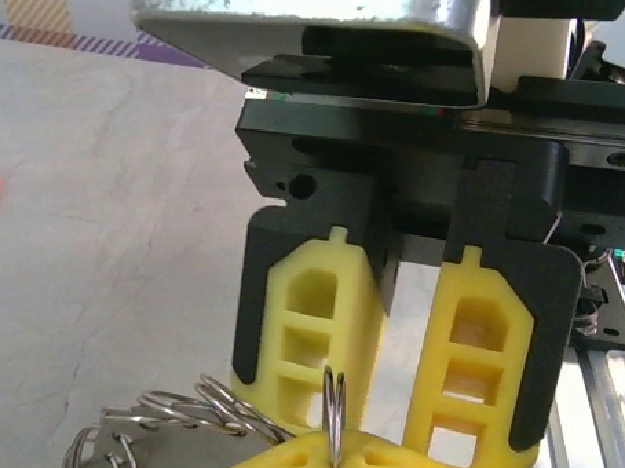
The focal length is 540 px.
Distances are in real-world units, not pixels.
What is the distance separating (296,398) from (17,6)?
0.788 meters

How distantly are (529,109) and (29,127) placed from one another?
20.27 inches

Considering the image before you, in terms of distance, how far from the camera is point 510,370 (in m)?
0.100

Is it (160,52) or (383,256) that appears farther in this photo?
(160,52)

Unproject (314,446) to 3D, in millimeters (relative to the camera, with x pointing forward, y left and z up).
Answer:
(82, 0, -33)

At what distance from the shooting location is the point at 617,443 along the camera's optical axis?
29.5 cm

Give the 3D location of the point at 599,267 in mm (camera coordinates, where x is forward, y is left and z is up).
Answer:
(406, -221, -26)

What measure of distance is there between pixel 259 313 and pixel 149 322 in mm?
249

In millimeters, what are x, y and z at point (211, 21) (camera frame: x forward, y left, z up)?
(63, 11, 24)

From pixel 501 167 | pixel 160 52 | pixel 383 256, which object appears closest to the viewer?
pixel 501 167

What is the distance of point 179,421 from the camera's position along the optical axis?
0.906 feet

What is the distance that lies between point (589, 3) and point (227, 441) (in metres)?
0.266

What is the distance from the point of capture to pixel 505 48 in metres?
0.100

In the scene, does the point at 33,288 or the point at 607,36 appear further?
the point at 33,288

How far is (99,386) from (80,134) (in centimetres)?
28.8

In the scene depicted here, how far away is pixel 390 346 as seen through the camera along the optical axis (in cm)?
34.1

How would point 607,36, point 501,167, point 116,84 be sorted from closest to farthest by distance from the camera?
point 501,167, point 607,36, point 116,84

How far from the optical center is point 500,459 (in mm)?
100

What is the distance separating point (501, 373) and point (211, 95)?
540mm

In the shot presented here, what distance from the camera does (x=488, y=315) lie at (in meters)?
0.104

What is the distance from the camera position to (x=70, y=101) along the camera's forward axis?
22.04 inches

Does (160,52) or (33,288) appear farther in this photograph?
(160,52)

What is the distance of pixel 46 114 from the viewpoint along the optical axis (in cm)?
53.4
